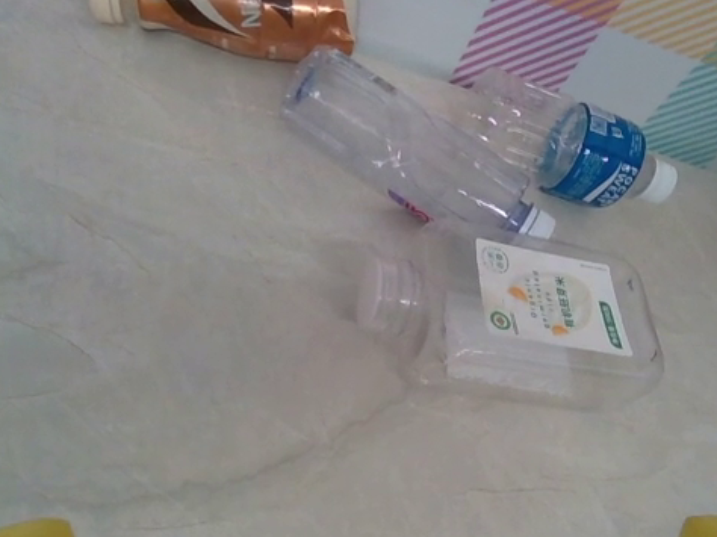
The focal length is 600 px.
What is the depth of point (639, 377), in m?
0.313
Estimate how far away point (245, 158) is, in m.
0.361
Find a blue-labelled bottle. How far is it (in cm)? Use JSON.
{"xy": [595, 156], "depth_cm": 39.1}
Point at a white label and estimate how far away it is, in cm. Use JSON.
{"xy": [531, 325], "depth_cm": 30.2}
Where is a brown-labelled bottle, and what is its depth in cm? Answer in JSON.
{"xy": [236, 6], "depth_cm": 36.0}
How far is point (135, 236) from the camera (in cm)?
31.1
